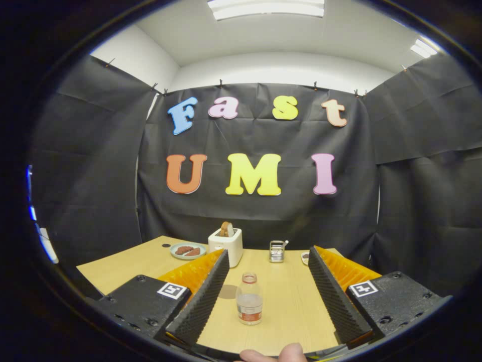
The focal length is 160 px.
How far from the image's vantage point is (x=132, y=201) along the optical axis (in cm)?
112.1

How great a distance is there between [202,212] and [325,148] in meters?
0.942

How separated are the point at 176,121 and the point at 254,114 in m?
0.659

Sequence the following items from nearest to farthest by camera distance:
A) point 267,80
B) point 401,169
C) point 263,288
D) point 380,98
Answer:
point 263,288 → point 401,169 → point 380,98 → point 267,80

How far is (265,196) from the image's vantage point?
97.7cm

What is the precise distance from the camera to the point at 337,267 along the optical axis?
0.089 m

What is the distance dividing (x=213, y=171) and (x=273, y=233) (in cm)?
59.7

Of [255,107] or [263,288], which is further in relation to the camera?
[255,107]

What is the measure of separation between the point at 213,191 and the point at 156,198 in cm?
48.2

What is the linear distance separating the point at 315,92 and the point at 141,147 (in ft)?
5.103

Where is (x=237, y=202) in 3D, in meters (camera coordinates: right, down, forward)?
(-0.025, 0.150, 1.007)

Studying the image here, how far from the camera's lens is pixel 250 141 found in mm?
1086

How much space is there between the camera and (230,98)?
46.99 inches

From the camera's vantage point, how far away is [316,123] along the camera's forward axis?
3.299ft

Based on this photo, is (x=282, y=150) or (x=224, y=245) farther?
(x=282, y=150)

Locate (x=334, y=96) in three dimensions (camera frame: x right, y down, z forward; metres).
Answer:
(0.729, -0.824, 1.024)

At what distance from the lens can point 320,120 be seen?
3.318ft

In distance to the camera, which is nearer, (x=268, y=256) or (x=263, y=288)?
(x=263, y=288)

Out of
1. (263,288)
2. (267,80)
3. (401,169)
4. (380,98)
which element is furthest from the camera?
(267,80)

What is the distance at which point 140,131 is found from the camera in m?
1.210

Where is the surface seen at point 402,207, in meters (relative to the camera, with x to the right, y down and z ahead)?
(0.911, 0.169, 0.582)

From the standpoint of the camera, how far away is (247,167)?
3.438 ft

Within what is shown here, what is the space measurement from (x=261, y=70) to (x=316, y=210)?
1535 millimetres
